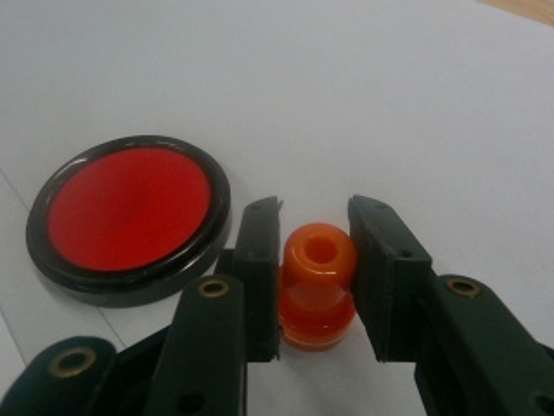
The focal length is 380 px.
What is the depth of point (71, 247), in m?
0.12
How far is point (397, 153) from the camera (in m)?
0.16
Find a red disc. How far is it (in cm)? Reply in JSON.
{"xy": [130, 205], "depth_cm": 12.9}
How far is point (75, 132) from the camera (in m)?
0.17
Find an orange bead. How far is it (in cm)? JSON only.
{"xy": [319, 264], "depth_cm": 8.9}
